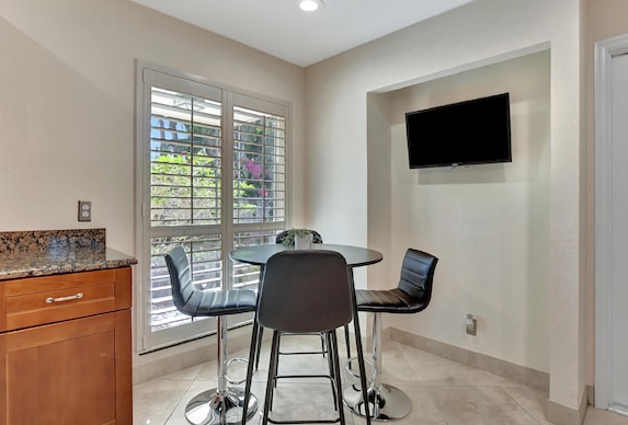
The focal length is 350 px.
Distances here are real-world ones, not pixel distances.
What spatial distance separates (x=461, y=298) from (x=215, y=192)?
7.05ft

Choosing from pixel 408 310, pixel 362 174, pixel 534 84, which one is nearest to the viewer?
pixel 408 310

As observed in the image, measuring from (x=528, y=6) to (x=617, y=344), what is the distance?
6.87ft

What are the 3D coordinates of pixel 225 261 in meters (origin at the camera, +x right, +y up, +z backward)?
(-0.73, -0.40, -2.83)

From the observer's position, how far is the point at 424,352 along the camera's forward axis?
299cm

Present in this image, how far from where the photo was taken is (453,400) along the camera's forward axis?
2.24 m

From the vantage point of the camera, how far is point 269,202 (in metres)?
3.20

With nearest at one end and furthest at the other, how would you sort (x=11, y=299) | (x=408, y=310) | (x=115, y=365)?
1. (x=11, y=299)
2. (x=115, y=365)
3. (x=408, y=310)

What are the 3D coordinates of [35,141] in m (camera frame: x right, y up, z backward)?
(-1.61, 0.41, -1.96)

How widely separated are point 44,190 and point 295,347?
2203 mm

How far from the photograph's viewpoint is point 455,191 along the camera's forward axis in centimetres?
284

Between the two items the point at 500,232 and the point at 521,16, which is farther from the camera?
the point at 500,232

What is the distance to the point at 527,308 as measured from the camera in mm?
2472

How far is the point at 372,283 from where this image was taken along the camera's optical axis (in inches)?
119

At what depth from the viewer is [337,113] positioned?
3243mm

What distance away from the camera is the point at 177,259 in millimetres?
1995

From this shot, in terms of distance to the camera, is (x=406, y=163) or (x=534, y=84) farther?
(x=406, y=163)

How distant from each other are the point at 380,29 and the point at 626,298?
2.43m

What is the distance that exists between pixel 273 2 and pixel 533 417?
307 centimetres

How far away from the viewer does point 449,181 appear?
2.87 m

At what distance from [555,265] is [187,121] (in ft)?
8.51

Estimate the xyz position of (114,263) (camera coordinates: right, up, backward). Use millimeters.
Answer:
(-992, -254, -1688)
